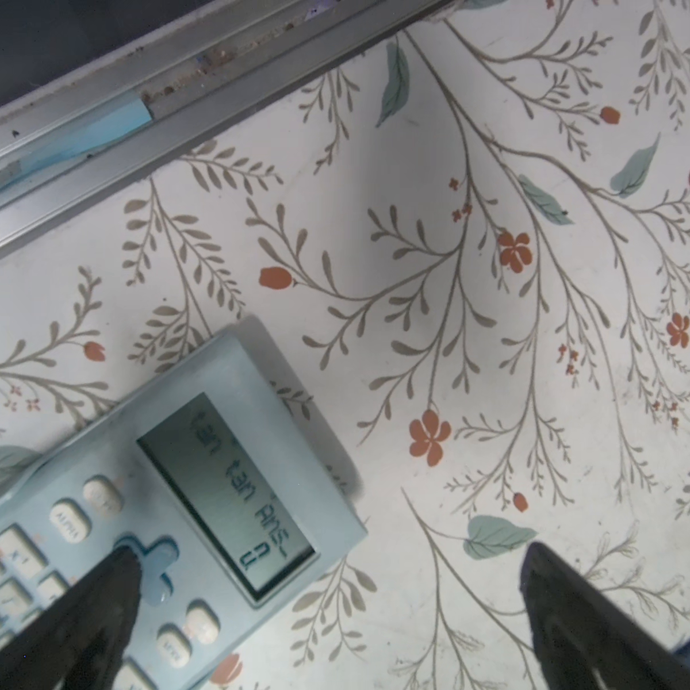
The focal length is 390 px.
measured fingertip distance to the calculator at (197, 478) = 4.6 centimeters
